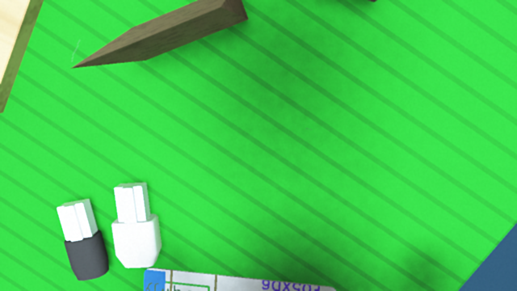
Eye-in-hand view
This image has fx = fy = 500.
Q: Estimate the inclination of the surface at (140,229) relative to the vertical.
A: ~90 deg
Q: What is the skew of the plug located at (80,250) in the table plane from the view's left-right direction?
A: ~78 deg
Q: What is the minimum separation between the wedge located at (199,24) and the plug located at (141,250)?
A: ~51 millimeters
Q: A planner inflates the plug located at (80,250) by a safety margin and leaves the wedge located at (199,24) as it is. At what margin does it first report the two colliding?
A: ~65 millimeters
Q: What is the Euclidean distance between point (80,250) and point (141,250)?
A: ~26 millimeters
